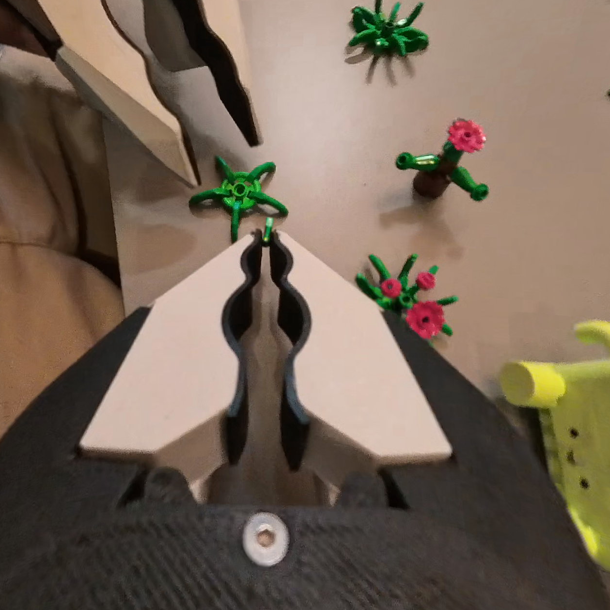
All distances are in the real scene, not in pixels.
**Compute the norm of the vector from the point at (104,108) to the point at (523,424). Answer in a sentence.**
I'd say 8 inches.

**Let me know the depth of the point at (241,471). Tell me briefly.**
6 inches from the camera.

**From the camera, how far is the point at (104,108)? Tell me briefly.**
Approximately 5 inches.

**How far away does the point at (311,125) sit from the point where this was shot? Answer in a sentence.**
It's about 8 inches away.

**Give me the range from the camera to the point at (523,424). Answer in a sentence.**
It's about 7 inches away.

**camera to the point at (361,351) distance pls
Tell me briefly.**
3 inches from the camera.

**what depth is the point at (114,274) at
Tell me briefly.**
9 inches.

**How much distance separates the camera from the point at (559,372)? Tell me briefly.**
Approximately 6 inches.

